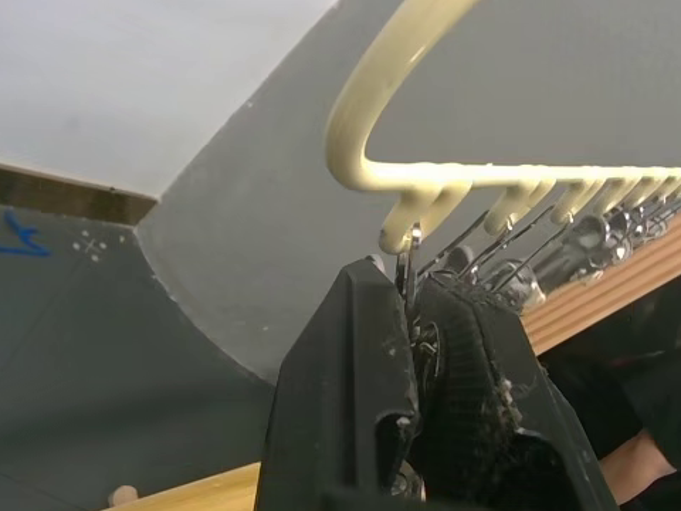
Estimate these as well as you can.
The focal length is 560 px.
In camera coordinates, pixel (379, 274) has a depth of 8.2 centimeters.
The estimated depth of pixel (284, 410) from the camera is 6.9 centimeters.
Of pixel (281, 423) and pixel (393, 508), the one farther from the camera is pixel (281, 423).
